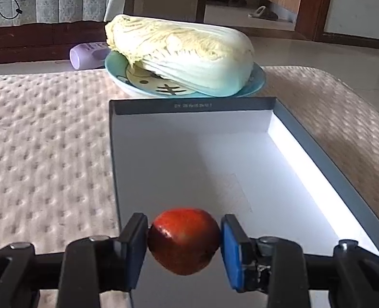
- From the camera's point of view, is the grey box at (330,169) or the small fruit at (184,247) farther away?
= grey box
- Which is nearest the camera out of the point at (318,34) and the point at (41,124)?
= point at (41,124)
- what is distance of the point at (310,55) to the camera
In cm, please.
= 231.3
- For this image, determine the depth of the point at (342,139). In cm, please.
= 39.9
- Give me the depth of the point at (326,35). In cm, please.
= 254.6
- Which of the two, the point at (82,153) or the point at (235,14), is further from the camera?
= point at (235,14)
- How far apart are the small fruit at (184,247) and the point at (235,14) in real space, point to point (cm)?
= 305.2
